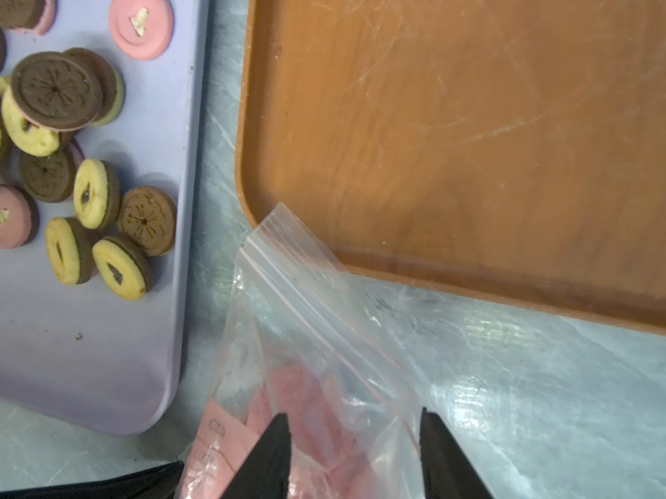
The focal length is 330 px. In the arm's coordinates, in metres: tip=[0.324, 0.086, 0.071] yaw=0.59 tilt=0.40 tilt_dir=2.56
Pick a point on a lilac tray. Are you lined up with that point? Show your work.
Lilac tray: at (74, 352)
Going straight down, the gripper lands at: (378, 348)
Gap right in the image ≈ -0.170 m
Gap up in the image ≈ -0.015 m
Image right, in the arm's axes = (cos(yaw), sin(yaw)) = (cos(0.59), sin(0.59)) = (0.831, 0.556)
Image up, in the arm's axes = (-sin(yaw), cos(yaw)) = (-0.556, 0.831)
Move = gap right · image right + gap up · image up = -0.170 · (0.831, 0.556) + (-0.015) · (-0.556, 0.831) = (-0.133, -0.107) m
Target = tip + move = (0.324, 0.086) + (-0.133, -0.107) = (0.191, -0.021) m
Length of the move = √((-0.133)² + (-0.107)²) = 0.171 m
Lined up (within 0.02 m)? 0.171 ≥ 0.02, so no
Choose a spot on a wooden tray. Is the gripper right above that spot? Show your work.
Wooden tray: at (553, 136)
Going straight down, the gripper lands at: (378, 348)
Gap right in the image ≈ 0.069 m
Gap up in the image ≈ 0.087 m
Image right, in the arm's axes = (cos(yaw), sin(yaw)) = (cos(0.59), sin(0.59)) = (0.831, 0.556)
Image up, in the arm's axes = (-sin(yaw), cos(yaw)) = (-0.556, 0.831)
Move = gap right · image right + gap up · image up = 0.069 · (0.831, 0.556) + 0.087 · (-0.556, 0.831) = (0.009, 0.111) m
Target = tip + move = (0.324, 0.086) + (0.009, 0.111) = (0.333, 0.197) m
Length of the move = √(0.009² + 0.111²) = 0.111 m
Lined up (within 0.02 m)? 0.111 ≥ 0.02, so no
